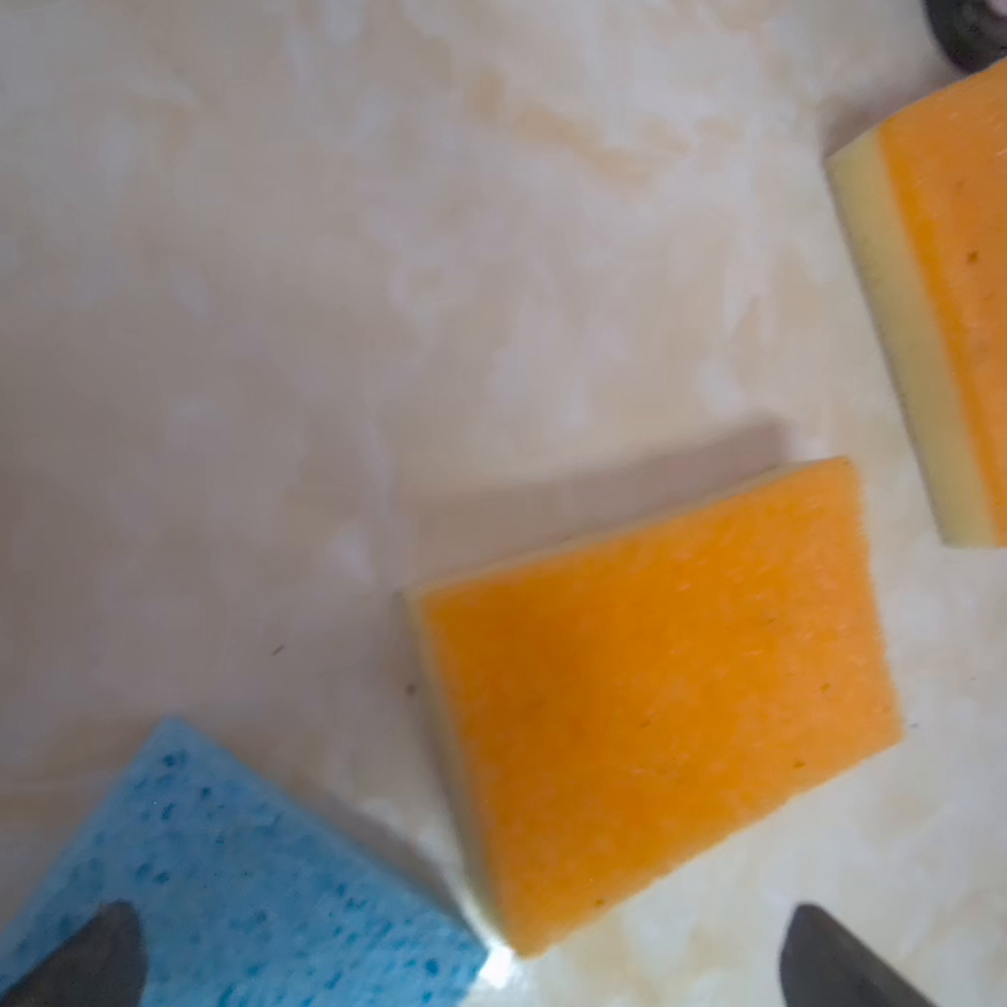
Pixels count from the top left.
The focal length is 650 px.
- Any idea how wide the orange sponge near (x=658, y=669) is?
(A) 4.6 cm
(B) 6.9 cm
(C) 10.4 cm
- (B)
